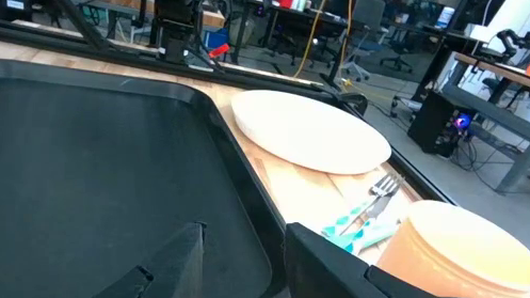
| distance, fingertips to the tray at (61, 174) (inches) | 11.1 |
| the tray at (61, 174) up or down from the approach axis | down |
